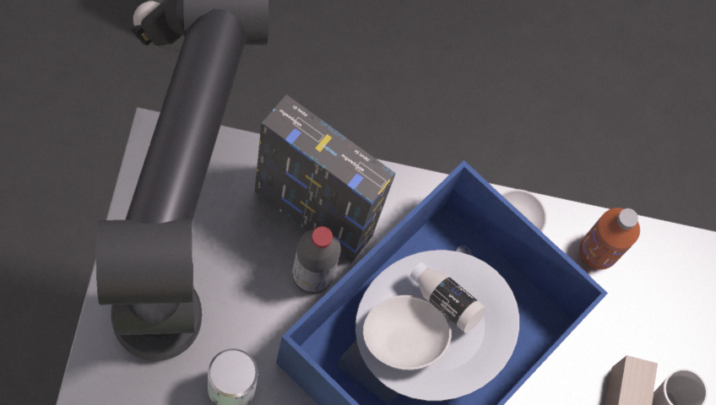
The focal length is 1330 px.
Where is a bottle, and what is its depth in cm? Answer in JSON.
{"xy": [448, 297], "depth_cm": 198.1}
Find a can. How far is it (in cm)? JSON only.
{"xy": [232, 378], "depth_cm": 196.3}
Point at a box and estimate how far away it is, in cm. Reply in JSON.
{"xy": [320, 176], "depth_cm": 193.9}
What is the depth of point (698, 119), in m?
3.310
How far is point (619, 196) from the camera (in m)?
3.214
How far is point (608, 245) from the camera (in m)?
2.103
